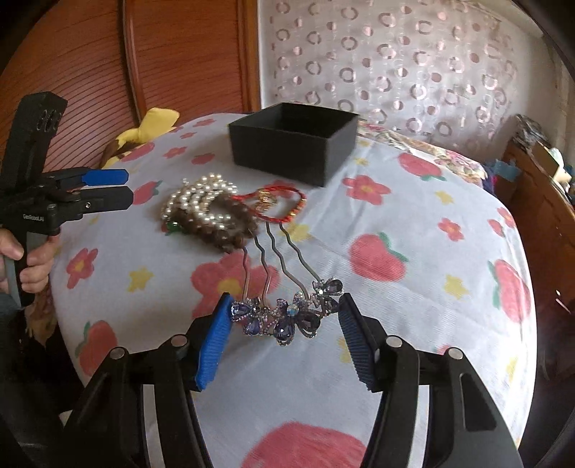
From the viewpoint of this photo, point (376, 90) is 1465 mm away.
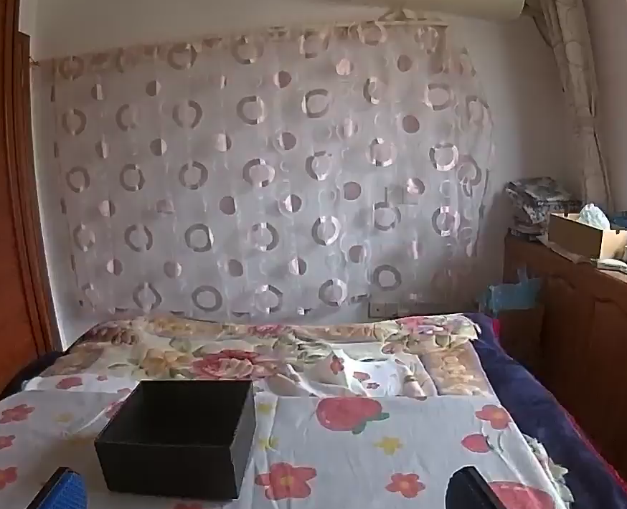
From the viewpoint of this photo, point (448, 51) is 2059 mm away.
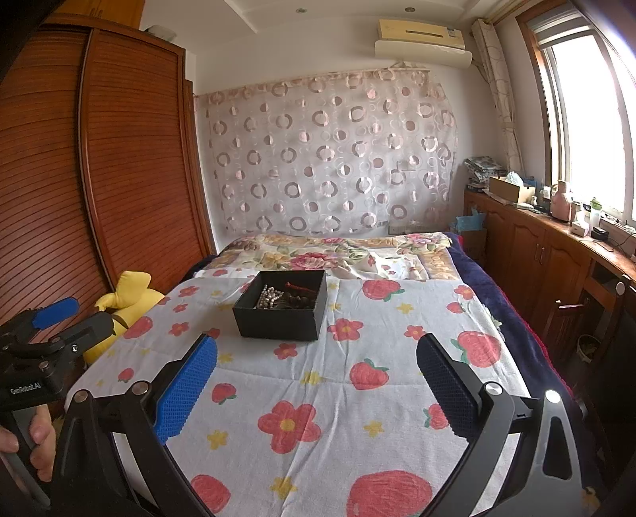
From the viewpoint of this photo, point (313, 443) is 201 mm away.
